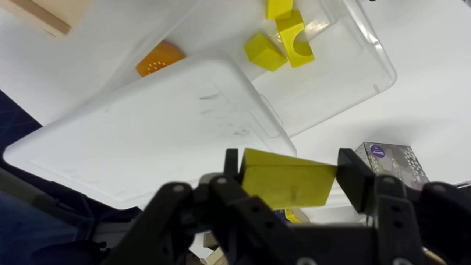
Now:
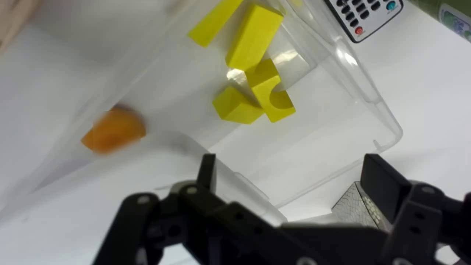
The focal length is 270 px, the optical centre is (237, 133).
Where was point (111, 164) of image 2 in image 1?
[171, 71]
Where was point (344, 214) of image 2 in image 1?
hidden
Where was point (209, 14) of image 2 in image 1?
out of view
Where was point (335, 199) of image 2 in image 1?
hidden
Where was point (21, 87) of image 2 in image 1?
[94, 18]
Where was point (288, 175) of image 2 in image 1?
[301, 125]
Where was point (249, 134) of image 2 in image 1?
[271, 82]
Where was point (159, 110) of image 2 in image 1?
[198, 50]
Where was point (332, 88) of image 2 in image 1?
[349, 44]
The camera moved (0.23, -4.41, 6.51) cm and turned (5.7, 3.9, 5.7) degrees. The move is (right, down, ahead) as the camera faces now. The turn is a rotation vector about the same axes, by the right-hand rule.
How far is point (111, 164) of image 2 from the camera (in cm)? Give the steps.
Same point in image 1: (171, 71)
Lens distortion: small
Without the rotation = (171, 71) rotated by (-5.7, -3.9, -5.7) degrees = (148, 106)
Disparity in y = 106 - 164 = -58 px
Pixels from centre = 106 - 133 = -27 px
Depth = (focal length * move down - pixels from centre * move ahead) / disparity = (270 * (-4.41) - (-27) * 6.51) / (-58) = (-1190.7 - (-175.77)) / (-58) = -1014.93 / (-58) = 17.5 cm
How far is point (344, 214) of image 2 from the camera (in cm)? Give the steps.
Same point in image 1: hidden, so can't triangulate
Depth by eye ≈ 55.5 cm
